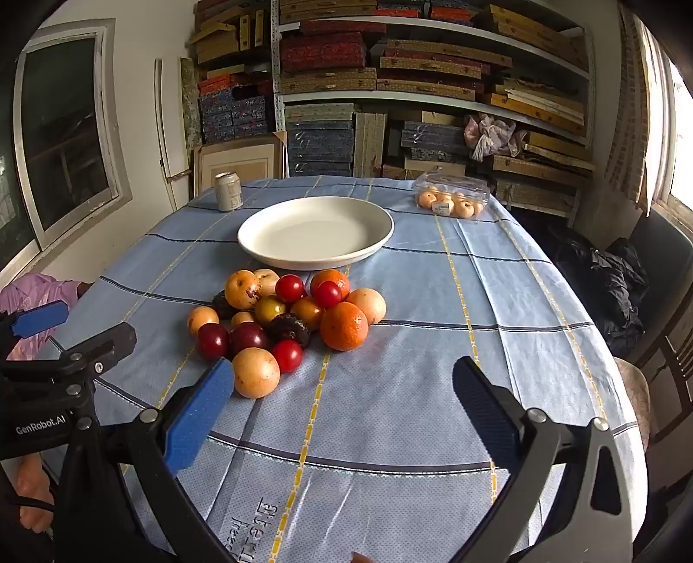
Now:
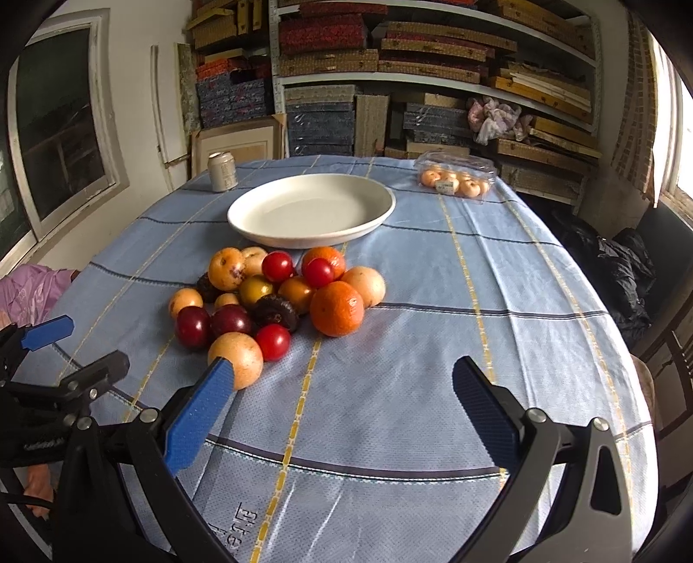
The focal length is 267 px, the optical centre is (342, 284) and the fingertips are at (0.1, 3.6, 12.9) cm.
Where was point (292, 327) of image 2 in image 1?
[304, 343]
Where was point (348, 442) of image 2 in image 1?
[356, 442]
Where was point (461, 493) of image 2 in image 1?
[456, 485]
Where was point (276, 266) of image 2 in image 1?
[289, 288]
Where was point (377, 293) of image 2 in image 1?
[378, 312]
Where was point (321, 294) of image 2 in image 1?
[330, 314]
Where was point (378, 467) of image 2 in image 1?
[383, 463]
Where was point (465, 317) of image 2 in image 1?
[458, 332]
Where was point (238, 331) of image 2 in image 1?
[257, 346]
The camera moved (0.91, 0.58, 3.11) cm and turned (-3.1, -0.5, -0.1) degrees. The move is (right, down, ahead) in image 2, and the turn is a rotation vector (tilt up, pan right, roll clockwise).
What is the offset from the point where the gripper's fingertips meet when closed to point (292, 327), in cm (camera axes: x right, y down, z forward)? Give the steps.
Same point in image 1: (304, 343)
Lens distortion: small
With the camera's turn undone = (304, 343) rotated by (3.1, 0.5, 0.1) degrees = (307, 328)
Disparity in x = 307 − 292 = 15 px
Pixels from centre = 307 − 342 = -35 px
Depth = (focal length × move right − pixels from centre × move ahead) ÷ disparity = (267 × 0.91 − (-35) × 3.11) ÷ 15 = (242.97 − (-108.85)) ÷ 15 = 351.82 ÷ 15 = 23.5 cm
Right of the camera = (x − centre x) × depth ÷ focal length = (292 − 342) × 23.5 ÷ 267 = -4.4 cm
Down from the camera = (y − centre y) × depth ÷ focal length = (327 − 284) × 23.5 ÷ 267 = 3.8 cm
From the fingertips = (right, down, depth) − fingertips = (-4.4, 3.8, 23.5) − (0.1, 3.6, 12.9) = (-4.5, 0.2, 10.6) cm
Between the fingers? no
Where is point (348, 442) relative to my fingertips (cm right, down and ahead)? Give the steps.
Same point in image 1: (356, 442)
Lens distortion: too large to triangulate
Estimated depth ≈ 16.6 cm
Right of the camera ≈ 0.4 cm
Down from the camera ≈ 11.2 cm
From the fingertips = (right, down, depth) − fingertips = (0.4, 11.2, 16.6) − (0.1, 3.6, 12.9) = (0.3, 7.6, 3.7) cm
Between the fingers? no
